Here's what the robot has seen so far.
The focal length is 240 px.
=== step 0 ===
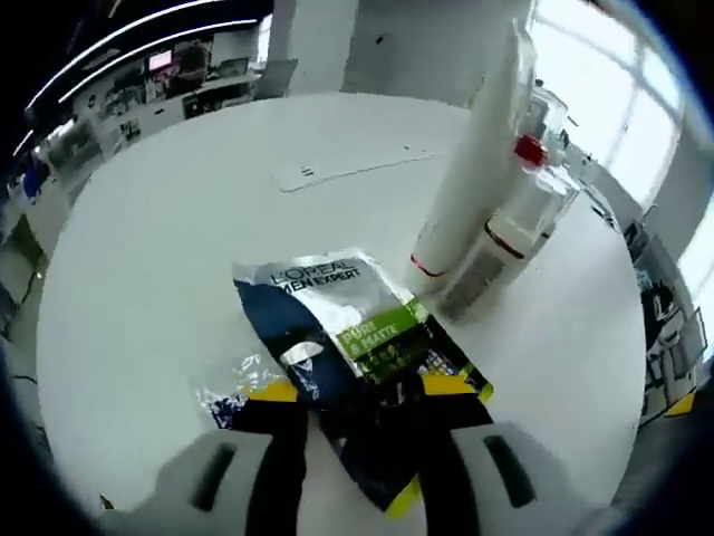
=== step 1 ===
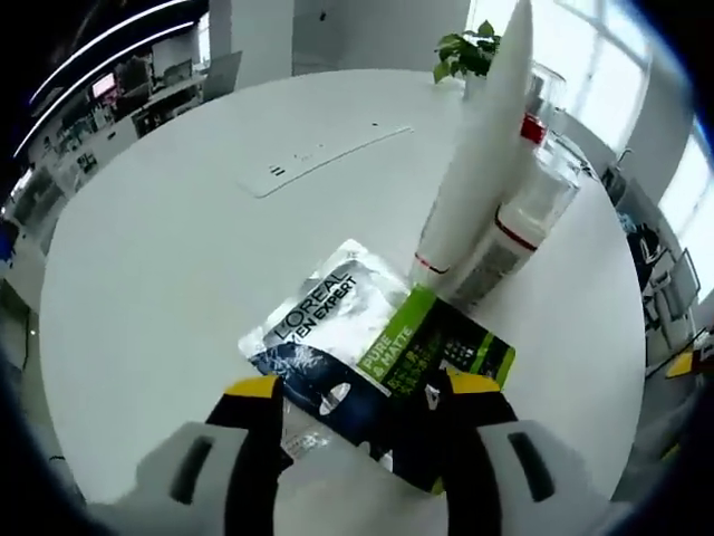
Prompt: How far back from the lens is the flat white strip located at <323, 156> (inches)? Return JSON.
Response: {"value_in": 10.3}

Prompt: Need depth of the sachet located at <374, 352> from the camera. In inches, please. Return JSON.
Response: {"value_in": 5.3}

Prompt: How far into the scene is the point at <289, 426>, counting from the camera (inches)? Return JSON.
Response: {"value_in": 4.3}

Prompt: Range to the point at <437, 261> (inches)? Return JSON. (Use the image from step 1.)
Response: {"value_in": 5.1}

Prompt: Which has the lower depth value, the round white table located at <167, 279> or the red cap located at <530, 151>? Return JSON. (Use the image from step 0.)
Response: {"value": "red cap"}

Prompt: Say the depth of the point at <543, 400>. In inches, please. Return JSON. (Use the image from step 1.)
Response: {"value_in": 4.7}

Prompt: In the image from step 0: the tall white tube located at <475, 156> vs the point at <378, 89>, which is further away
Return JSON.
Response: {"value": "point at <378, 89>"}

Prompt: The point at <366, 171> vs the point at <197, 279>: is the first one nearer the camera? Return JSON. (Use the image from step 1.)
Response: {"value": false}

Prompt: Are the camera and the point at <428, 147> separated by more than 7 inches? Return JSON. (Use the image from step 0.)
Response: {"value": true}

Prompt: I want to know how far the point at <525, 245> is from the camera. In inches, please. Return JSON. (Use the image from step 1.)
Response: {"value_in": 3.5}

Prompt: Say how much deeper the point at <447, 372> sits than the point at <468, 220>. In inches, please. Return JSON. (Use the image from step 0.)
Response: {"value_in": 1.1}

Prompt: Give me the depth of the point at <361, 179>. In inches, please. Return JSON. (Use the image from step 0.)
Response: {"value_in": 10.7}

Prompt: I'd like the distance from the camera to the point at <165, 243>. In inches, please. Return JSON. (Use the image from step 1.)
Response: {"value_in": 6.7}

